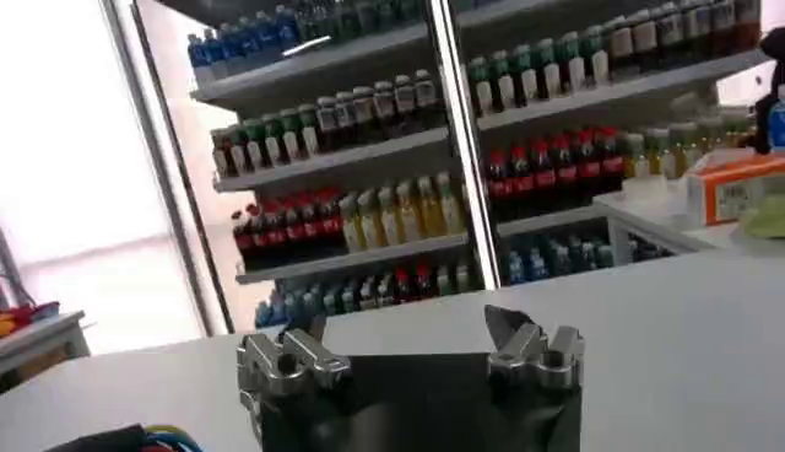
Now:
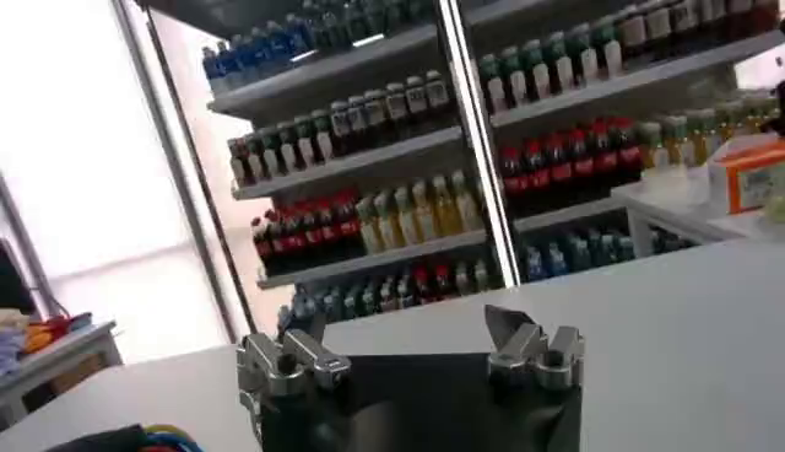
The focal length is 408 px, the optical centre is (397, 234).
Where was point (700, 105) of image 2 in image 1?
[683, 118]
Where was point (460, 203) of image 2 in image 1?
[444, 205]
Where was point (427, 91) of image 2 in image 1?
[416, 91]
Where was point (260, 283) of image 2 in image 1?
[239, 278]
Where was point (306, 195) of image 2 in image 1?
[289, 190]
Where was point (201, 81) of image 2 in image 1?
[186, 69]
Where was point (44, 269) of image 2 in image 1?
[14, 256]
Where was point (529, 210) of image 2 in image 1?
[511, 215]
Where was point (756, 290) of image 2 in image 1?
[729, 301]
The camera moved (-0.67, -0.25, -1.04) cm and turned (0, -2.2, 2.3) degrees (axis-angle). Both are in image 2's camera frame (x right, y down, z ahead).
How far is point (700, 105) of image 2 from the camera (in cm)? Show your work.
Match in image 1: (683, 118)
Lens distortion: small
Corrected for the turn = (683, 118) rotated by (0, 2.2, -2.3) degrees = (702, 103)
Disparity in x = 702 - 700 = 2 px, too small to triangulate
Depth by eye ≈ 146.4 cm
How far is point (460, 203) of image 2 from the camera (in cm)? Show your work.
Match in image 1: (444, 205)
Lens distortion: small
Corrected for the turn = (444, 205) rotated by (0, 2.2, -2.3) degrees = (459, 203)
Disparity in x = 459 - 460 = -1 px, too small to triangulate
Depth by eye ≈ 138.5 cm
